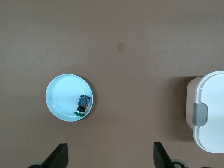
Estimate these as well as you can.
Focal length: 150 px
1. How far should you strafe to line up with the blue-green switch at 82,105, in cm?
Left by 13.2 centimetres.
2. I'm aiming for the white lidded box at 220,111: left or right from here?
Right.
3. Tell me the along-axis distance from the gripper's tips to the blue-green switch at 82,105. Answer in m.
0.376 metres.
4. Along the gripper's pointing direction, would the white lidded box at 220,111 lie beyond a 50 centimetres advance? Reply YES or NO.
NO.
